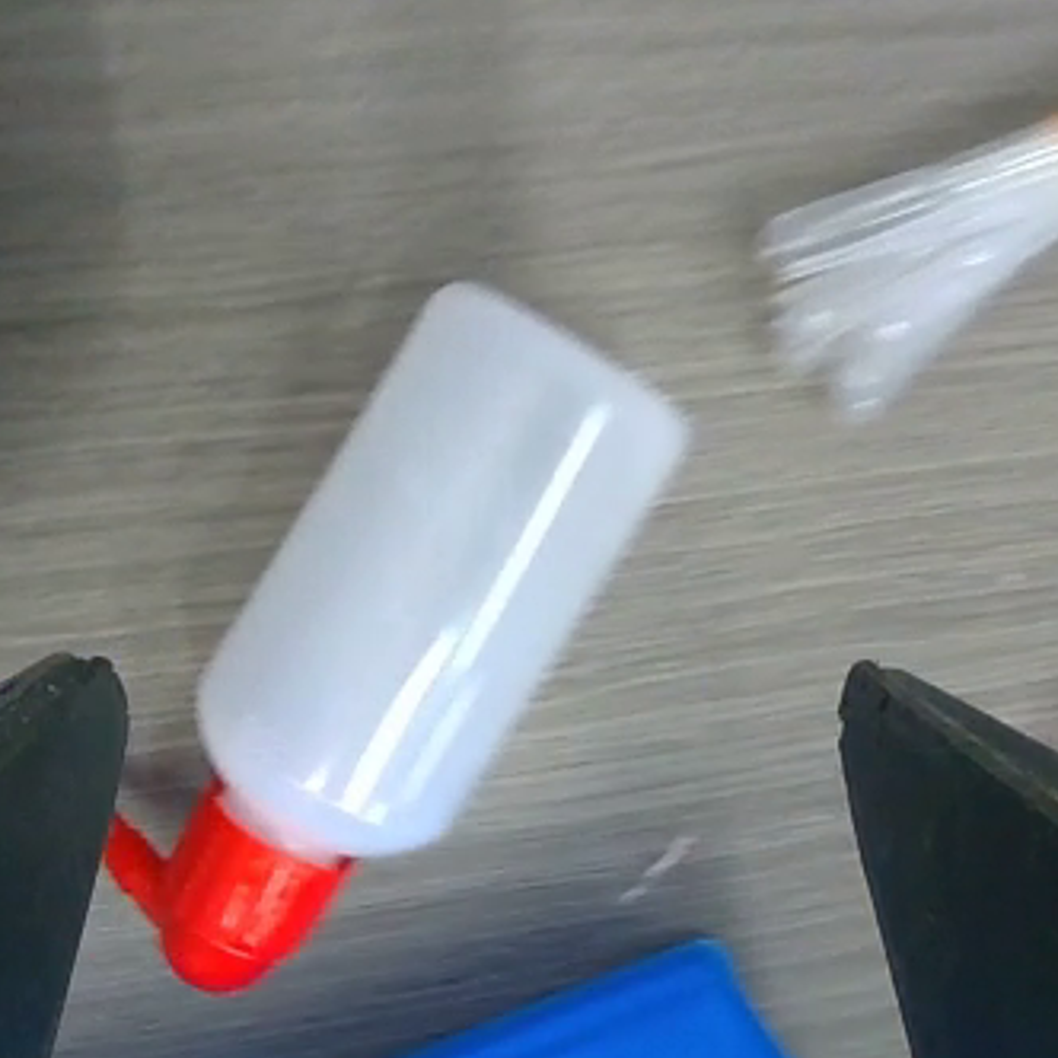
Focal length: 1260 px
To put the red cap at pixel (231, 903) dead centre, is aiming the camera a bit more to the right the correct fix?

No.

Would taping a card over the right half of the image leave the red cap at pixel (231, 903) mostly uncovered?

Yes.

